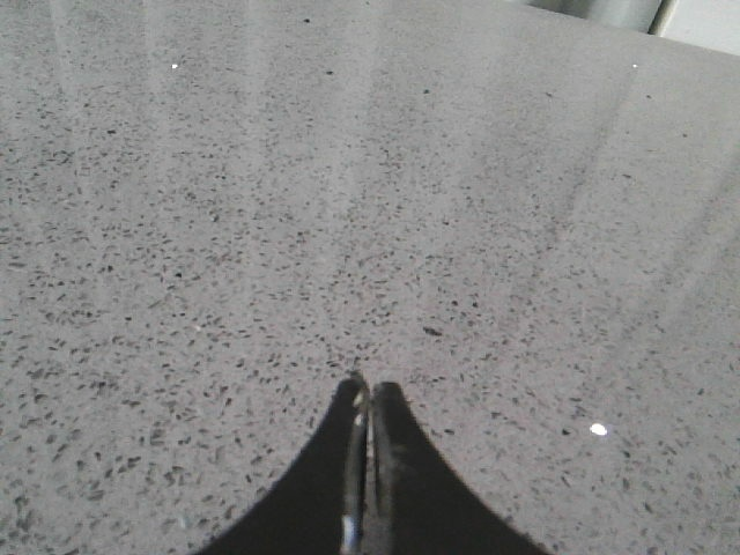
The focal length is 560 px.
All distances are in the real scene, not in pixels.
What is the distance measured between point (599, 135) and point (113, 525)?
318mm

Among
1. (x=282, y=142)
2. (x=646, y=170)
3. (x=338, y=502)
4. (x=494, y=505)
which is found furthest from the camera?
(x=646, y=170)

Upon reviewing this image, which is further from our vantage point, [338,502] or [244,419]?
[244,419]

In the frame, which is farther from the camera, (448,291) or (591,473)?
(448,291)

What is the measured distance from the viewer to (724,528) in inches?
5.87

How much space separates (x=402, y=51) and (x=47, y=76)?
221mm

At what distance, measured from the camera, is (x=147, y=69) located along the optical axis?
11.78 inches

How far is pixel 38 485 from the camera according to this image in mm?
127

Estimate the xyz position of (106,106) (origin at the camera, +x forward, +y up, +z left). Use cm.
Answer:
(26.1, 7.3, 12.3)

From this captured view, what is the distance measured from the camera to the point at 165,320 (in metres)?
0.170

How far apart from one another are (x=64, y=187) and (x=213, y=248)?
0.205ft

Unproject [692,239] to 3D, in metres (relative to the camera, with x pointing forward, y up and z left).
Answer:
(0.262, 0.012, -0.146)

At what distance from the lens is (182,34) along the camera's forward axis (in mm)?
346

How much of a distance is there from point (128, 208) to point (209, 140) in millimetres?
61

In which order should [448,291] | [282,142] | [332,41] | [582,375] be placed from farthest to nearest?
[332,41], [282,142], [448,291], [582,375]

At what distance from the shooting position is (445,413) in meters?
0.162

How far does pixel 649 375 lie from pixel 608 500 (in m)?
0.055

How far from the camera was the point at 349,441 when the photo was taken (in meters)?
0.087

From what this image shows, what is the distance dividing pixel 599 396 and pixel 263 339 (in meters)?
0.106

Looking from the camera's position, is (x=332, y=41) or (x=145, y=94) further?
(x=332, y=41)

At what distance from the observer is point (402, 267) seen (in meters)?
0.210

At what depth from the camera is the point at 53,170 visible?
21.7 centimetres

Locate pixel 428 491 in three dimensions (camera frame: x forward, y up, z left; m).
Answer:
(0.074, -0.029, -0.007)
